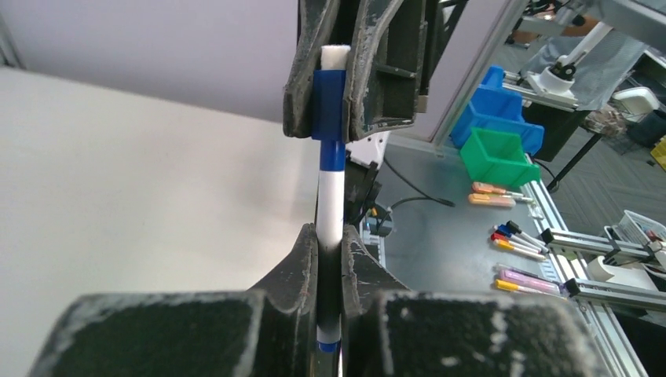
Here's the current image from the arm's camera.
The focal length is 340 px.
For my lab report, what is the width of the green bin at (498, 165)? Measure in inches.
About 7.0 inches
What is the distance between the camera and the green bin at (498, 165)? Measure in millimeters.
About 773 millimeters
